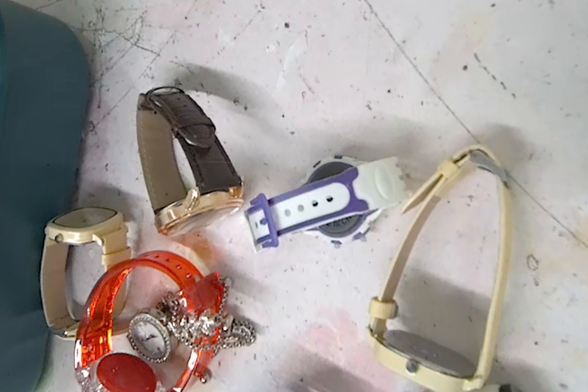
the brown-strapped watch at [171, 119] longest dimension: 6.4 cm
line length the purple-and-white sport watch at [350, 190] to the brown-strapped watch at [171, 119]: 9.1 cm
